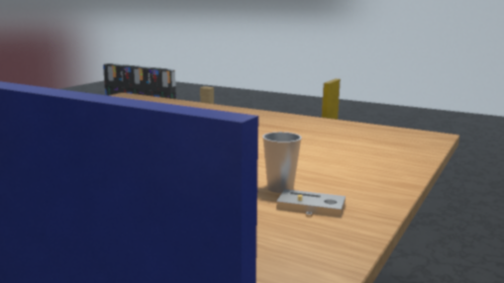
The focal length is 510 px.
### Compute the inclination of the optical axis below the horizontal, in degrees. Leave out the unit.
16

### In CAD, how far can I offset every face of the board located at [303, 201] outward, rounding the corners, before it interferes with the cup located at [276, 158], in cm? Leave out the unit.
1.5

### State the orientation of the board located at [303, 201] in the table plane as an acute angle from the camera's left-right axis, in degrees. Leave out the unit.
17

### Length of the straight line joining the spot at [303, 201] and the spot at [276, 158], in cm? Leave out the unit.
9.8

